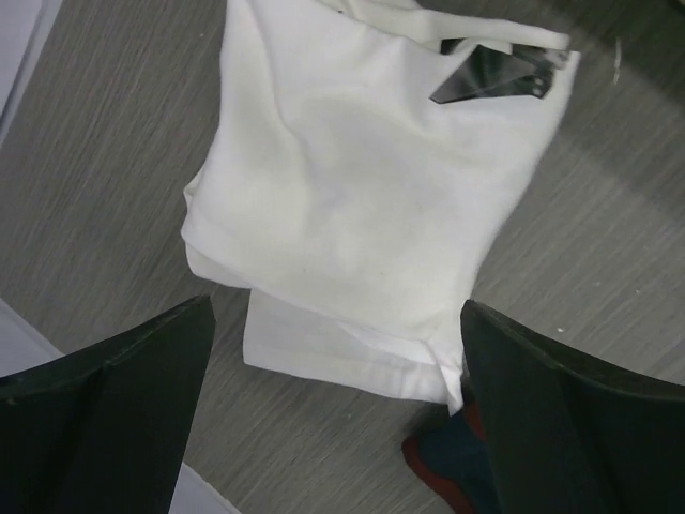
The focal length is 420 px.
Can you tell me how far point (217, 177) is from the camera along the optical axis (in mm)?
246

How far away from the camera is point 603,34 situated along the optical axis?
0.230m

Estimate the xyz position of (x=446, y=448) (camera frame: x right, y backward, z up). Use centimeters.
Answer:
(7.1, -28.3, -12.8)

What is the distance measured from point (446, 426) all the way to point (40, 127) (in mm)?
382

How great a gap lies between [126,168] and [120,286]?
0.096 meters

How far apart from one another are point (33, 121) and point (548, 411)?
402 mm

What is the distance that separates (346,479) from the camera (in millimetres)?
326

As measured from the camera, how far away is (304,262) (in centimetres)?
25.7

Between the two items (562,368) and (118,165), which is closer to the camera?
(562,368)

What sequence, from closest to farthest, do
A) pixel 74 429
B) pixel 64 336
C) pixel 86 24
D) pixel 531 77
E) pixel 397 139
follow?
pixel 74 429 → pixel 531 77 → pixel 397 139 → pixel 86 24 → pixel 64 336

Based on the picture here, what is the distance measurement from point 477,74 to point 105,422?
0.666 ft

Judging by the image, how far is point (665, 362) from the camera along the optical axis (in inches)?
10.03

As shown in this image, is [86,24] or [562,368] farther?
[86,24]

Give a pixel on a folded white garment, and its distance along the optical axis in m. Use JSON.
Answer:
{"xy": [364, 182], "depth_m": 0.232}

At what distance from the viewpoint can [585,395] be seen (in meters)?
0.074

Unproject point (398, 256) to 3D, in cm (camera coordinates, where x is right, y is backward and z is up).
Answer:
(3.1, -23.3, 0.1)

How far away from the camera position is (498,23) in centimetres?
19.6

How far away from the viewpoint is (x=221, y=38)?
0.281 metres
